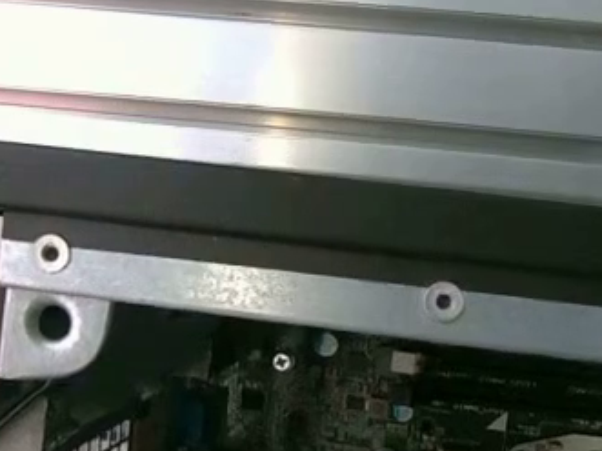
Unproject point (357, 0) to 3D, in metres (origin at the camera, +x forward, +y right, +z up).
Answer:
(0.264, 0.021, 0.081)

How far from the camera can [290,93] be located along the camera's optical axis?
0.872ft

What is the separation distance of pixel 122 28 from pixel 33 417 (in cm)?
19.3

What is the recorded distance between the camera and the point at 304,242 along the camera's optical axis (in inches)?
3.50

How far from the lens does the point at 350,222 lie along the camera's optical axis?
88mm

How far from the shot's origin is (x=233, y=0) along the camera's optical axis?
0.268 m

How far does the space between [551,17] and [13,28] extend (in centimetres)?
19.7

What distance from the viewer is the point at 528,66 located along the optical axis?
0.832ft

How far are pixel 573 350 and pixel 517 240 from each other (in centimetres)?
1.5

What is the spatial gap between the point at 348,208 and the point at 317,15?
0.640 ft

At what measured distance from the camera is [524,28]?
256 millimetres

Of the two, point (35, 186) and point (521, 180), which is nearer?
point (35, 186)

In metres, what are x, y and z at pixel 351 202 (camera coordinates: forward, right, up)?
(0.088, 0.006, 0.003)

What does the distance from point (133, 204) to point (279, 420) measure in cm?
16.7

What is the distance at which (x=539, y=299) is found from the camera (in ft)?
0.275

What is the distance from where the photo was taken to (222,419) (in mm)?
247

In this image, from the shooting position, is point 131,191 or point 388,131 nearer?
point 131,191

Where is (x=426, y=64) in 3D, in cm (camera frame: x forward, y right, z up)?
(26.0, 4.6, 5.8)

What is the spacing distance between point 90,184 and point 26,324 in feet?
0.068

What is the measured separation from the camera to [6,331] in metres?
0.098

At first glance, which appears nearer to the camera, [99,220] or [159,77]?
[99,220]
